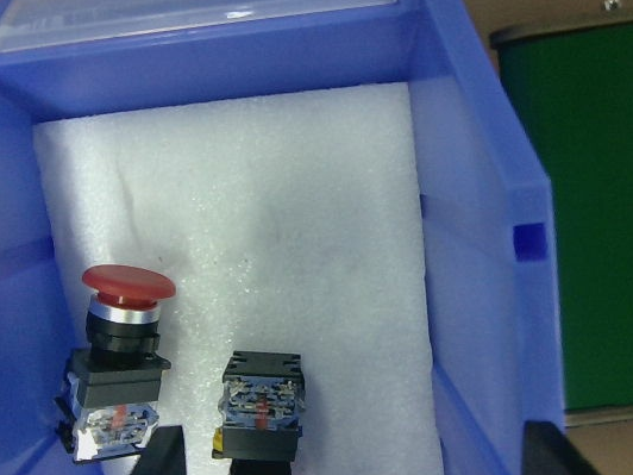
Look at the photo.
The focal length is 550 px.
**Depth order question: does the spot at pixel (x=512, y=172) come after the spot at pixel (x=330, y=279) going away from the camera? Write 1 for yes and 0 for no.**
0

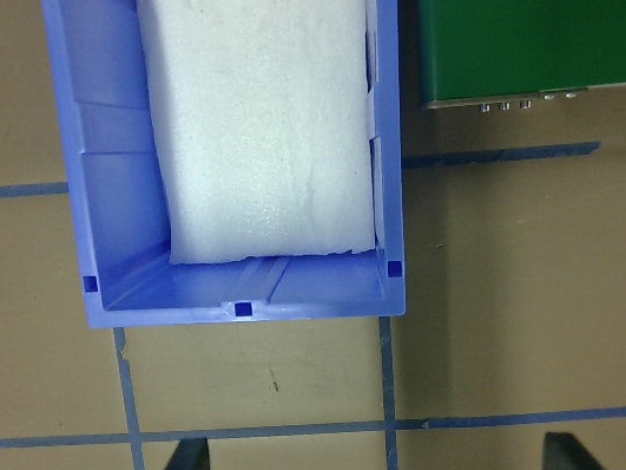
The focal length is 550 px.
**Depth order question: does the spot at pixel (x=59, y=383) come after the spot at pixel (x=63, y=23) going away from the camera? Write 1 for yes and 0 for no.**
1

